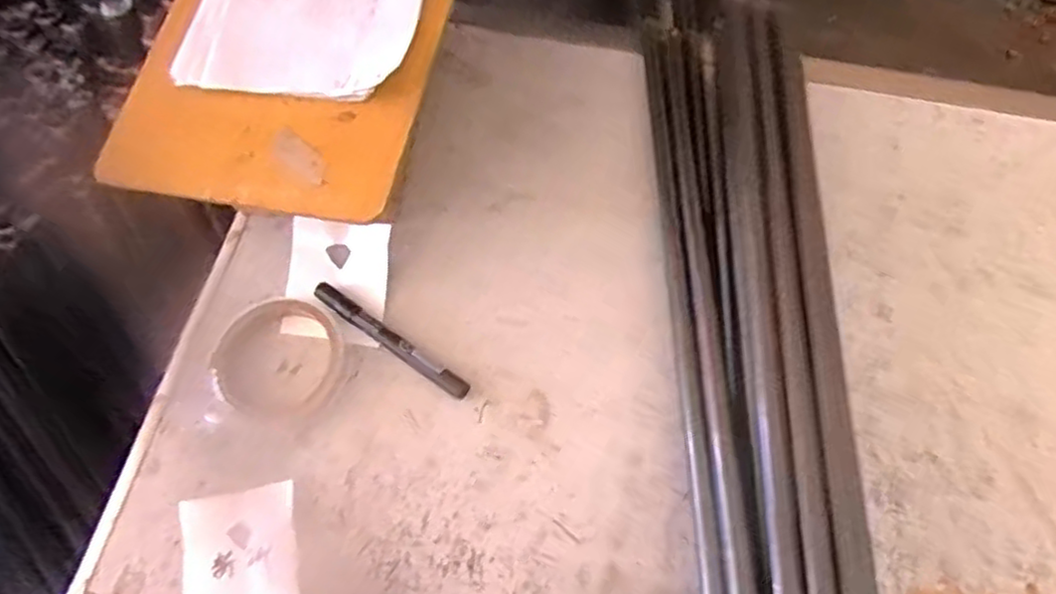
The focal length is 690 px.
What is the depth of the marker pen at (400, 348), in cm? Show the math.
Edge pixels: (315, 287), (467, 396)
Actual size across the view ~ 13.7 cm
Size in the image = sqrt((467 - 315)**2 + (396 - 287)**2) = 187 px
Distance from the camera = focal length * actual size / size in the image = 690 * 13.7 / 187 = 50.6 cm
